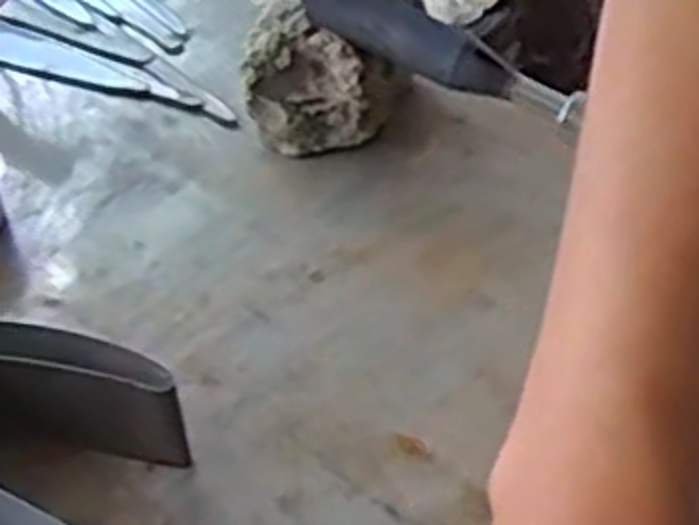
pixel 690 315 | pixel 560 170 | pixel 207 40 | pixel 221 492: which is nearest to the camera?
pixel 690 315

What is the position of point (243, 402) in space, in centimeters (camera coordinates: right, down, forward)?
(-5.1, 6.8, 60.6)

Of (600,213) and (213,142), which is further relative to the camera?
(213,142)

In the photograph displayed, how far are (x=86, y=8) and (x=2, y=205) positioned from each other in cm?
21.8

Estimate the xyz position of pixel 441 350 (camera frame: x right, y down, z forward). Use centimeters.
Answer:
(4.6, 4.4, 62.7)

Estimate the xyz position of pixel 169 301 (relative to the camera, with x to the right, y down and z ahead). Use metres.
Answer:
(-0.095, 0.020, 0.661)

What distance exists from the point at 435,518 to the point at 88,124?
36.7cm

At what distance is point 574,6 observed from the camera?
1905mm

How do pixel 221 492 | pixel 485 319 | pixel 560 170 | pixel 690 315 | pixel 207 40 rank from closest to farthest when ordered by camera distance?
pixel 690 315
pixel 221 492
pixel 485 319
pixel 560 170
pixel 207 40

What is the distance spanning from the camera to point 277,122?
2.411ft

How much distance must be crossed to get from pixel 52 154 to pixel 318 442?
28.6 centimetres

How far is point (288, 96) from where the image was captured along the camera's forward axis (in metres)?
0.730

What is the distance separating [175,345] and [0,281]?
11.4 cm

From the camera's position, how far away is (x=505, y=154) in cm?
73.2

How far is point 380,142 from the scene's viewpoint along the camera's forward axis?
75.0 centimetres

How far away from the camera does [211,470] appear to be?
1.887 feet

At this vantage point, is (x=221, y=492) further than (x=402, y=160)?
No

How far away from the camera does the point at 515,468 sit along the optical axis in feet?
1.119

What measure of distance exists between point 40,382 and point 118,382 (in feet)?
0.126

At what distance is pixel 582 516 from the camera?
1.045ft

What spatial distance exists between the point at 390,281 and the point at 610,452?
1.166ft

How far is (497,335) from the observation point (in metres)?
0.630

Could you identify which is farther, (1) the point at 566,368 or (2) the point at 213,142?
(2) the point at 213,142
